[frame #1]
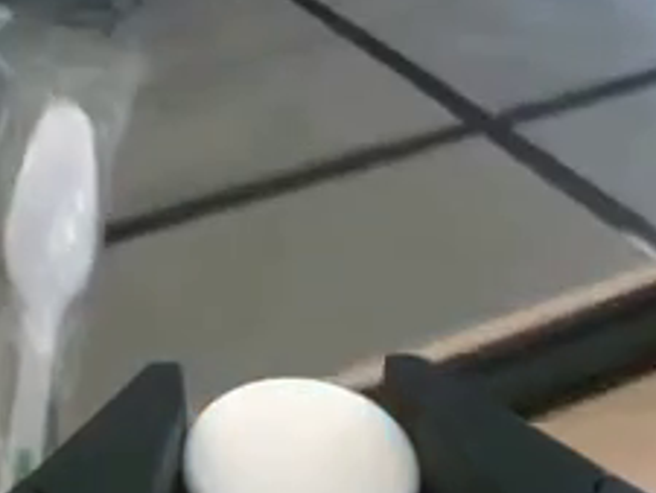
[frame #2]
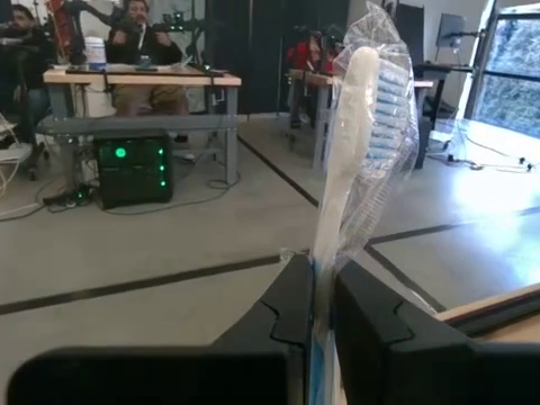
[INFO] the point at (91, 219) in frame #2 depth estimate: 8 feet
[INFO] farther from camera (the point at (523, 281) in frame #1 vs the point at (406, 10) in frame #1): the point at (406, 10) in frame #1
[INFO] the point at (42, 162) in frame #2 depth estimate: 11 feet
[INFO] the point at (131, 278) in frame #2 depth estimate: 6 feet
